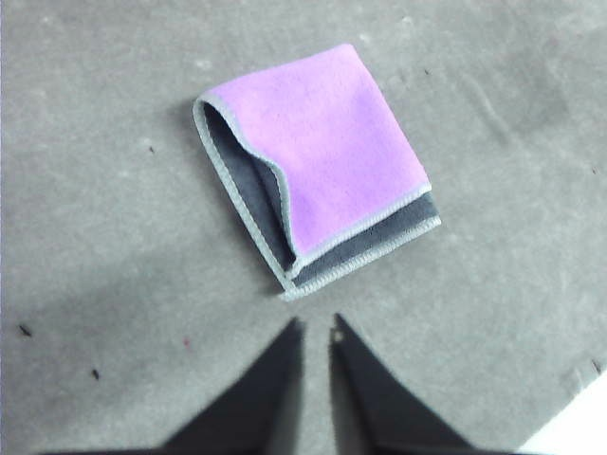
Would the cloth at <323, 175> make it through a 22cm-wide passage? Yes
